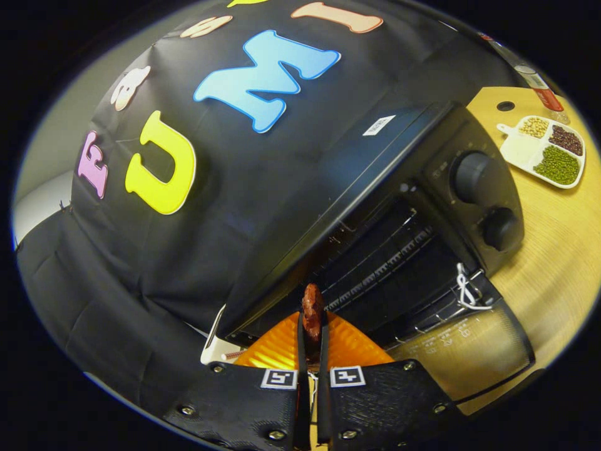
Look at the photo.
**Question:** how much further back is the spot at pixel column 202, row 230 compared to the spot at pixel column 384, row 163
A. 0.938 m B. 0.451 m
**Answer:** B

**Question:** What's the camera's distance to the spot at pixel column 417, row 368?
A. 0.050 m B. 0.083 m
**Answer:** A

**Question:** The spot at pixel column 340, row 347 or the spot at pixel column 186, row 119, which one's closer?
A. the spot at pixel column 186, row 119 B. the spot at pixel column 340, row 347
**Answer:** B

